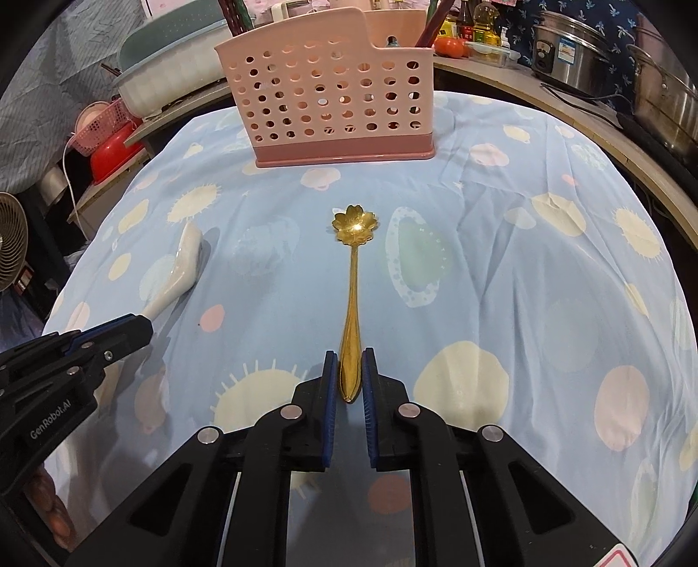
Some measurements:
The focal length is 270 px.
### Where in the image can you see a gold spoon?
352,279

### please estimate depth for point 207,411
Approximately 12.1 cm.

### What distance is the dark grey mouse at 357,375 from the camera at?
Can't see any dark grey mouse.

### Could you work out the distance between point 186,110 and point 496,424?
Approximately 71.7 cm.

